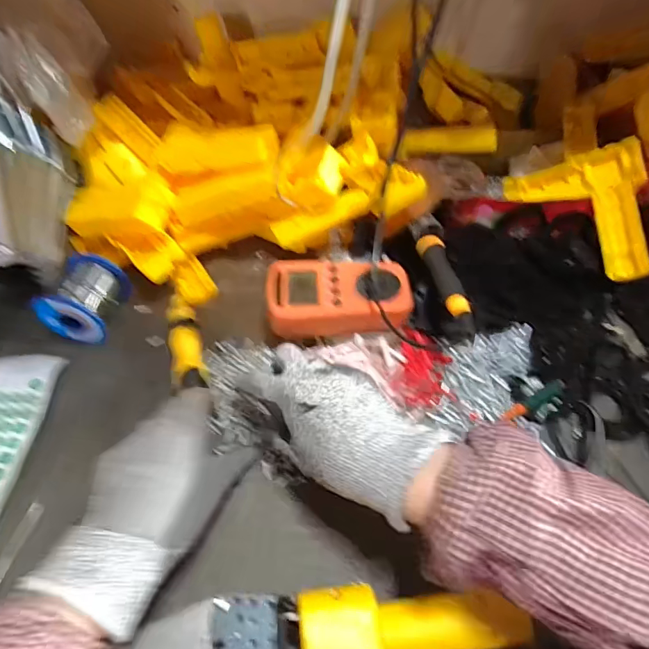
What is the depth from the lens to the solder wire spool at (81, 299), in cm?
44.6
